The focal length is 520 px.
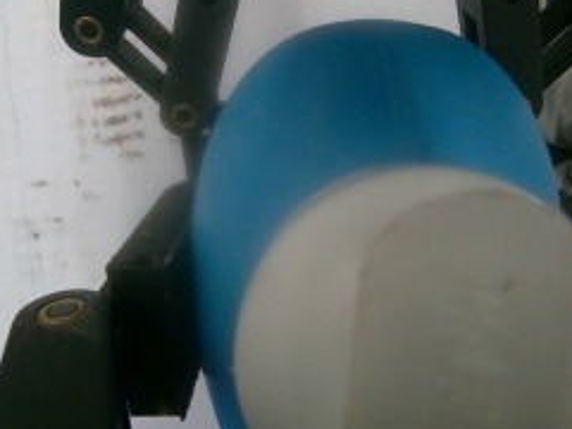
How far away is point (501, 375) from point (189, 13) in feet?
0.247

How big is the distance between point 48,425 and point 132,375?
0.025 metres

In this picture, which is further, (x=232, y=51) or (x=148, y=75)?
(x=232, y=51)

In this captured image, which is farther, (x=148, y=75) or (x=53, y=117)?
(x=53, y=117)

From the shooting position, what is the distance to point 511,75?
0.311 feet

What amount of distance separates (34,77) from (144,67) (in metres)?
0.242

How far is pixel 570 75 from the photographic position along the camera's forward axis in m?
0.425

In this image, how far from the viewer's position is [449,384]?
4.9 cm

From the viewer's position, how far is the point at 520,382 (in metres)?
0.049

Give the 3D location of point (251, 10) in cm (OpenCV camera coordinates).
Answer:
(-2.0, -11.7, 29.4)

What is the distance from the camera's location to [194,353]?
3.37 inches

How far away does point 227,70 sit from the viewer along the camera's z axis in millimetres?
300

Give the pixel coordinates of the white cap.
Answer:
[427, 322]

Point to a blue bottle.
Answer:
[363, 134]

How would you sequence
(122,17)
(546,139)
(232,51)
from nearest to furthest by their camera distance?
1. (122,17)
2. (232,51)
3. (546,139)

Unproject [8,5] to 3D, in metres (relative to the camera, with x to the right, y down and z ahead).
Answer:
(-0.160, -0.121, 0.301)

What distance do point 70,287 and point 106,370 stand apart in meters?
0.283

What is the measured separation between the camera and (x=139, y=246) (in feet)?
0.269

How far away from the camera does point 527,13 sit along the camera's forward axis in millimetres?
87
